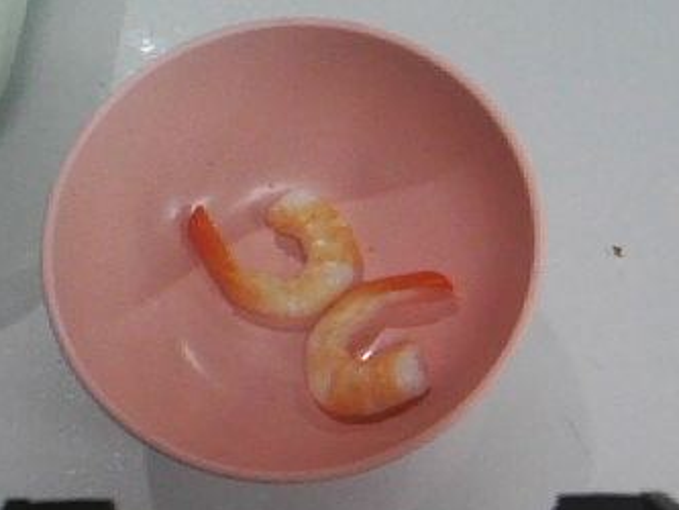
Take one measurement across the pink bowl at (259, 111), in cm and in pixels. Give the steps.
Real size: about 13.2 cm
Edge pixels: (45, 250), (537, 250)
Apparent size = 537 - 45 = 492 px
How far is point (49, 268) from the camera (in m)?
0.27
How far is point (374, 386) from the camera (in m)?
0.29
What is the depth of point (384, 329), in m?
0.31
